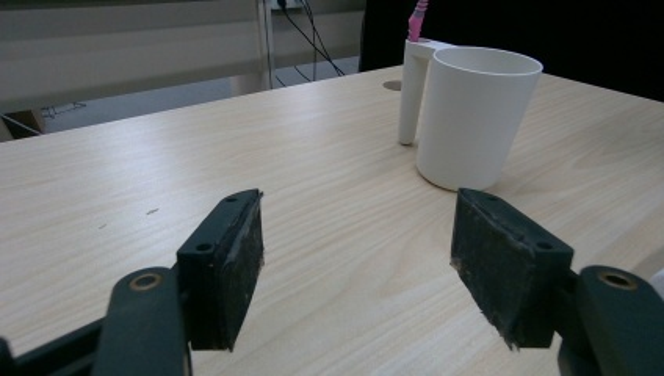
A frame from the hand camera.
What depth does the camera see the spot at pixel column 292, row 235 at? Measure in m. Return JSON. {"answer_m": 0.234}
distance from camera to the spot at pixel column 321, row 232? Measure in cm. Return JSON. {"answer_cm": 23.7}
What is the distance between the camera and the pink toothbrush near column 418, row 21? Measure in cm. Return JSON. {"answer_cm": 28.3}
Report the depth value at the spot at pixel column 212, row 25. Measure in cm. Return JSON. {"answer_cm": 149.4}
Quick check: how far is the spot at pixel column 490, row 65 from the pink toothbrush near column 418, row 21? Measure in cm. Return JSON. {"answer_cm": 7.0}
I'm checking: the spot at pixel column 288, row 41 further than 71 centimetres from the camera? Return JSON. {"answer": true}
